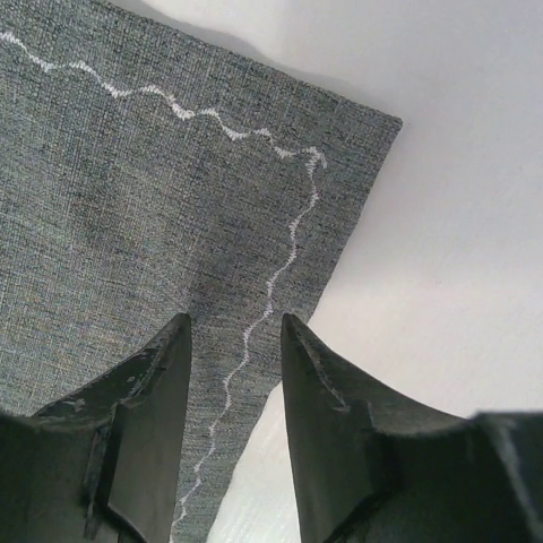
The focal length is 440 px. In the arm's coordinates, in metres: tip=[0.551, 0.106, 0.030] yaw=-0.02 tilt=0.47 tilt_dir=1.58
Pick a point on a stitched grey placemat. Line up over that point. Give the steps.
Stitched grey placemat: pixel (94, 174)
Where the gripper would land: (234, 302)
Offset right in the picture ≈ -0.046 m
Offset up in the picture ≈ 0.046 m
Picture right, in the arm's axes = (cos(yaw), sin(yaw)) = (cos(-0.02), sin(-0.02)) = (1.000, -0.020)
Picture up, in the arm's axes = (-sin(yaw), cos(yaw)) = (0.020, 1.000)
Move = offset right × picture right + offset up × picture up = -0.046 × (1.000, -0.020) + 0.046 × (0.020, 1.000) = (-0.045, 0.047) m
Target = tip + move = (0.551, 0.106) + (-0.045, 0.047) = (0.506, 0.153) m
Distance to move = √((-0.045)² + 0.047²) = 0.065 m
Lined up already (within 0.02 m)? 0.065 ≥ 0.02, so no
